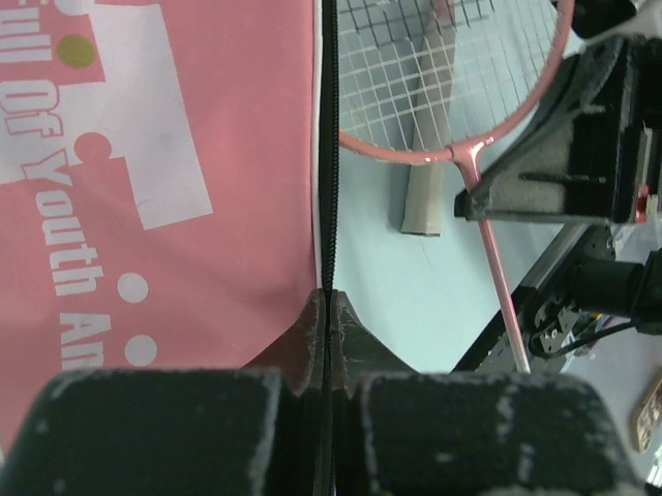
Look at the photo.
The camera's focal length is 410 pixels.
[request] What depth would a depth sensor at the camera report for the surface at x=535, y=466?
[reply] 3.0 cm
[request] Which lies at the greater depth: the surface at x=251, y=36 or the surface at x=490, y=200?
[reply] The surface at x=490, y=200
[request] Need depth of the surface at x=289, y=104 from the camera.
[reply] 16.1 cm
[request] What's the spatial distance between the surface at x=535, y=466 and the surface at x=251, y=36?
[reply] 17.3 cm
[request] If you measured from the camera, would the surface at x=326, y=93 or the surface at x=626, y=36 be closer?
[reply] The surface at x=326, y=93
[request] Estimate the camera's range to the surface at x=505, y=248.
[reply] 40.4 cm
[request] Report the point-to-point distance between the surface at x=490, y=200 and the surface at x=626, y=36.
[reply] 10.9 cm
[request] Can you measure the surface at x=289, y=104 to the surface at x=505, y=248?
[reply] 31.4 cm
